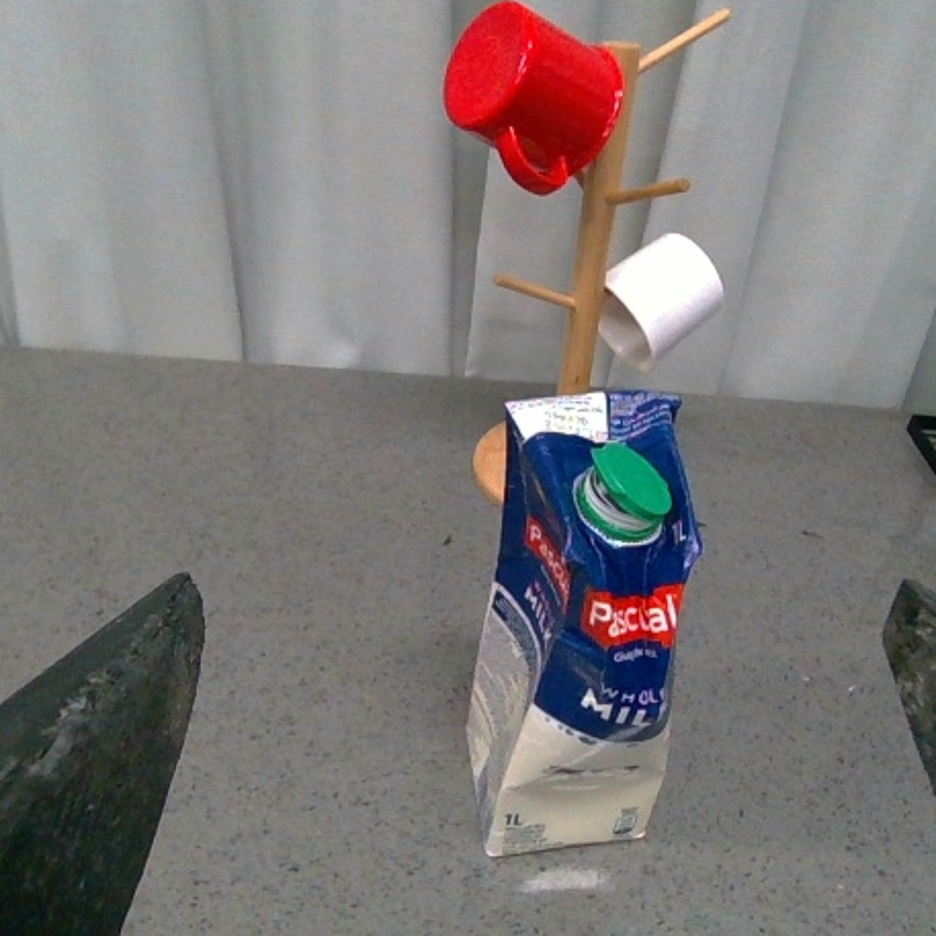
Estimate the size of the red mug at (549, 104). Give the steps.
Actual size ≈ 9.3 cm
Opposite edges: (467, 26), (598, 150)
Apparent size = √((598 - 467)² + (150 - 26)²) = 180 px
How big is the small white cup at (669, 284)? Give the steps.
Actual size ≈ 8.6 cm
Opposite edges: (607, 341), (704, 253)
Apparent size = √((704 - 607)² + (341 - 253)²) = 131 px
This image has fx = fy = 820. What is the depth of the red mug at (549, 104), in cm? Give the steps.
Depth = focal length × actual size / apparent size = 820 × 9.3 / 180 = 42.4 cm
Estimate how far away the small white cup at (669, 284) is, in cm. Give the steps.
Depth = focal length × actual size / apparent size = 820 × 8.6 / 131 = 53.8 cm
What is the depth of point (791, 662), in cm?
46.9
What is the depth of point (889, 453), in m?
0.660
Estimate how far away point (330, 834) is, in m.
0.365
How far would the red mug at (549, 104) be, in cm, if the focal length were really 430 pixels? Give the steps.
Depth = focal length × actual size / apparent size = 430 × 9.3 / 180 = 22.2 cm
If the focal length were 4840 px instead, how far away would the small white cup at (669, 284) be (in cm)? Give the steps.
Depth = focal length × actual size / apparent size = 4840 × 8.6 / 131 = 317.7 cm
